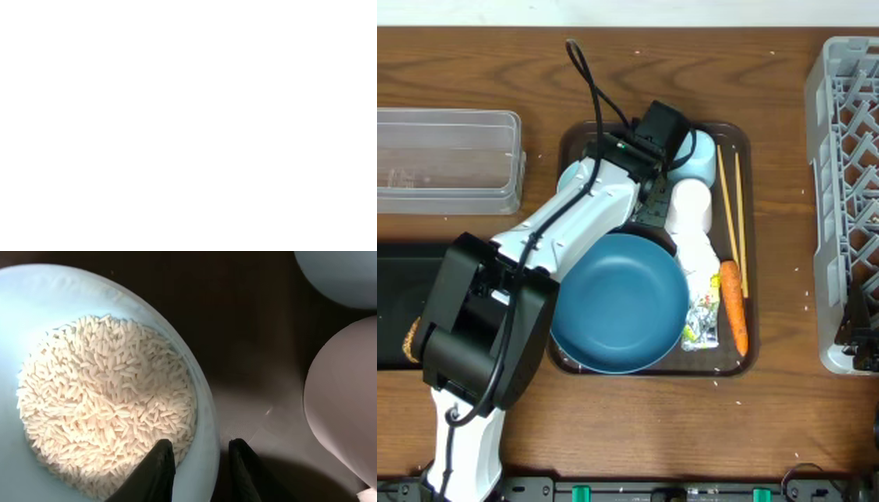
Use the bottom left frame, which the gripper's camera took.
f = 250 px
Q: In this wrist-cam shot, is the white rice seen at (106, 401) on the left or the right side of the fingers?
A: left
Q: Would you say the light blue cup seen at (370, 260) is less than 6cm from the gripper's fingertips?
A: no
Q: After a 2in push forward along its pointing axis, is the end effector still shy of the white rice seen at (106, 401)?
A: no
